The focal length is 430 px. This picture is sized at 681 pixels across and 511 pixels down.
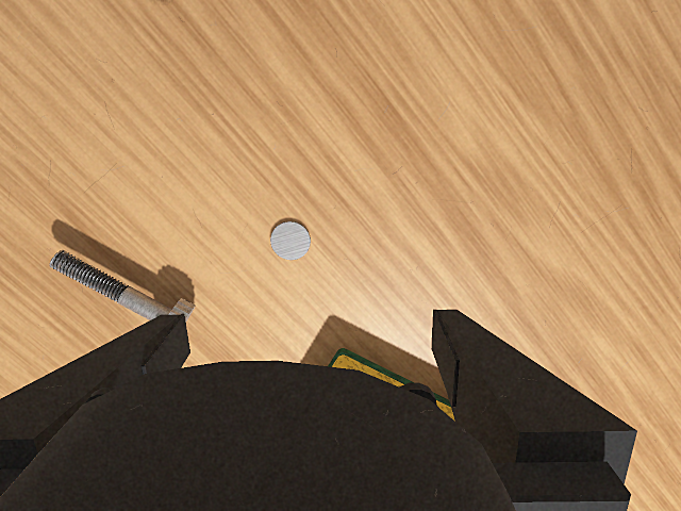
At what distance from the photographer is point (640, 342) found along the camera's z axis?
232mm

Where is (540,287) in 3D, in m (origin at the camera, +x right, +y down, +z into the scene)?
(0.103, 0.017, 0.221)

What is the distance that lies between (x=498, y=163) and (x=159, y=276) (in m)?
0.17

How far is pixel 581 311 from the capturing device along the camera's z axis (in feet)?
0.74

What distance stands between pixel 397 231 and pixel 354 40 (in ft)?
0.29

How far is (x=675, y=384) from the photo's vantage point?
0.789ft

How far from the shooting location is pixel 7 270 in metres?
0.22

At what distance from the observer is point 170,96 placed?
7.53 inches

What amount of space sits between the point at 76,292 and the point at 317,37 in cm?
17.2

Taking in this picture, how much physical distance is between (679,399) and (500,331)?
0.12 metres

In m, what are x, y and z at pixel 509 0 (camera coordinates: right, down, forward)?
(0.071, -0.107, 0.180)

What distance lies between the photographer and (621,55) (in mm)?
187

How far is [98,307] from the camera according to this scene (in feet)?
0.73

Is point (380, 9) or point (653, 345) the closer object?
point (380, 9)

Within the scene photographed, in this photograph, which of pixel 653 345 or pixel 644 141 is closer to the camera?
pixel 644 141

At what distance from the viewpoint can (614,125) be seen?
196 mm

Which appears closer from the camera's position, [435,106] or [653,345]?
[435,106]

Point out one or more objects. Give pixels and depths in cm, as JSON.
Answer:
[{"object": "bolt", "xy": [116, 287], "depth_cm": 20.4}, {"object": "coin", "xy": [291, 240], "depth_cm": 21.0}]
